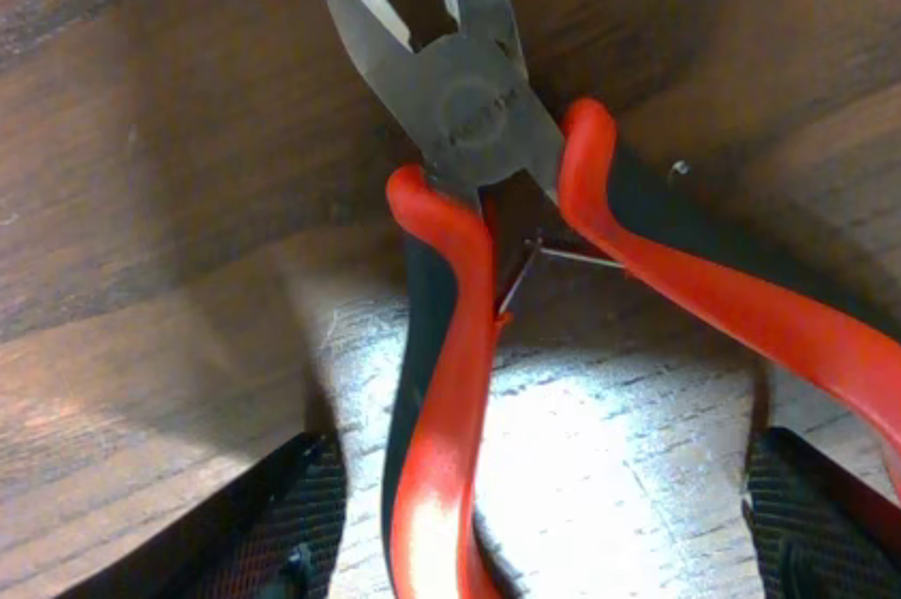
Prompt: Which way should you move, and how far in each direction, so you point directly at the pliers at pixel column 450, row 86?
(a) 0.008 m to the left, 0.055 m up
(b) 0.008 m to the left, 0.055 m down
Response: (a)

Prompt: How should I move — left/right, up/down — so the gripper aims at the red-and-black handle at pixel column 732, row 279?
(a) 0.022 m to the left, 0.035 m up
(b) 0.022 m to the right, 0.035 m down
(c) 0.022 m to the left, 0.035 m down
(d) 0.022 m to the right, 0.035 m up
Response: (d)

